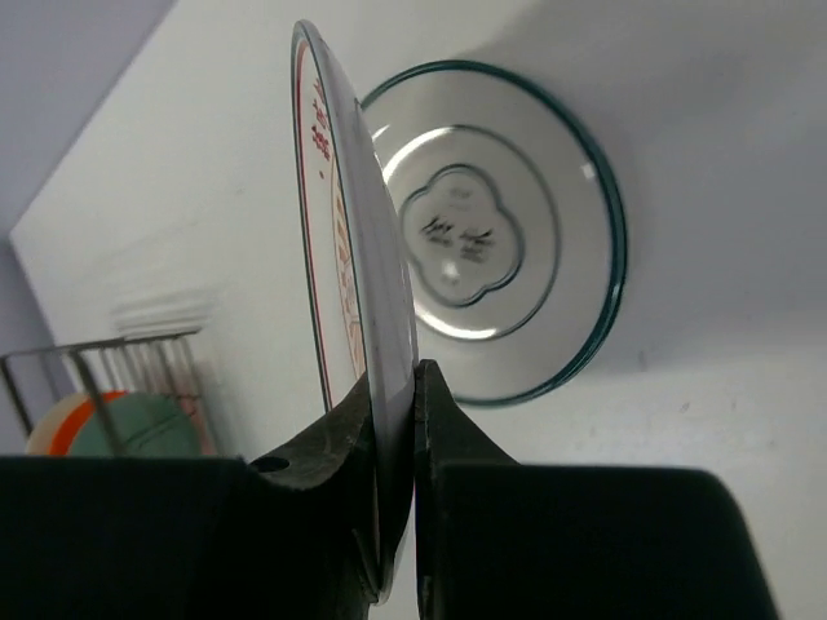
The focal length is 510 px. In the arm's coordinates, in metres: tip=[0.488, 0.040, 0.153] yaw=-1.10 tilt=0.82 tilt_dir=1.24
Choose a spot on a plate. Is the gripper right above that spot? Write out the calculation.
Plate: at (500, 181)
Where the gripper would land: (573, 278)
Error right in the picture ≈ -0.040 m
Error up in the picture ≈ 0.045 m
Picture right, in the arm's axes = (cos(yaw), sin(yaw)) = (cos(-1.10), sin(-1.10)) = (0.454, -0.891)
Picture up, in the arm's axes = (-sin(yaw), cos(yaw)) = (0.891, 0.454)
Move = error right × picture right + error up × picture up = -0.040 × (0.454, -0.891) + 0.045 × (0.891, 0.454) = (0.022, 0.056) m
Goal = tip + move = (0.488, 0.040) + (0.022, 0.056) = (0.510, 0.096) m
Length of the move = √(0.022² + 0.056²) = 0.060 m
Lined up (within 0.02 m)? 0.060 ≥ 0.02, so no
